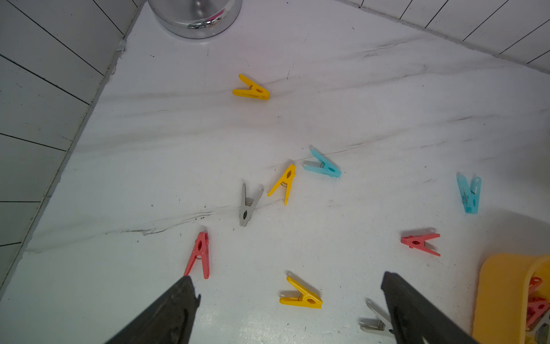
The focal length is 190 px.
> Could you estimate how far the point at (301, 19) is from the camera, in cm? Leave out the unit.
33.3
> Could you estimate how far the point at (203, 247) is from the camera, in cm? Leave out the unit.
25.5
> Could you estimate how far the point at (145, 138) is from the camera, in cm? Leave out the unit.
28.3
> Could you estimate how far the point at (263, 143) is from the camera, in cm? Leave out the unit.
29.4
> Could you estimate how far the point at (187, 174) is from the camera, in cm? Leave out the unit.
27.9
